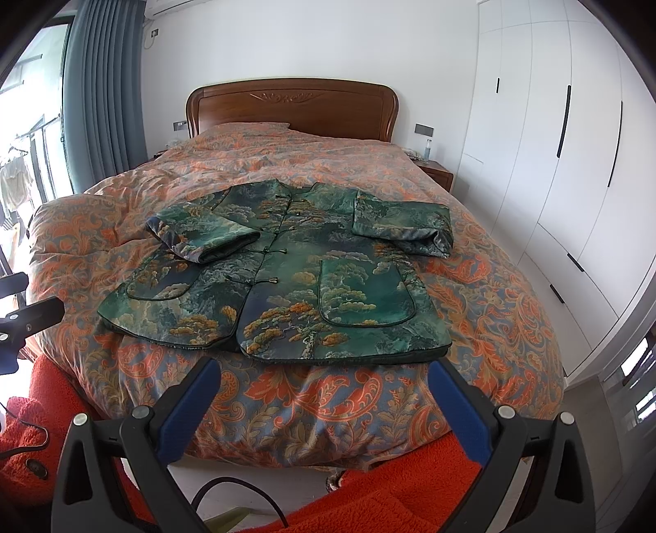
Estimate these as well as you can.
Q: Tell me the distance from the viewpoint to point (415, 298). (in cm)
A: 36
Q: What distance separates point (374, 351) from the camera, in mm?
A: 282
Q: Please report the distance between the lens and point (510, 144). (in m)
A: 1.25
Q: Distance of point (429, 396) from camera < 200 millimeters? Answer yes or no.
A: no
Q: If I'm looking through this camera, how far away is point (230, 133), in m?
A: 1.48
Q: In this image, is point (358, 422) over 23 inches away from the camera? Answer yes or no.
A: no
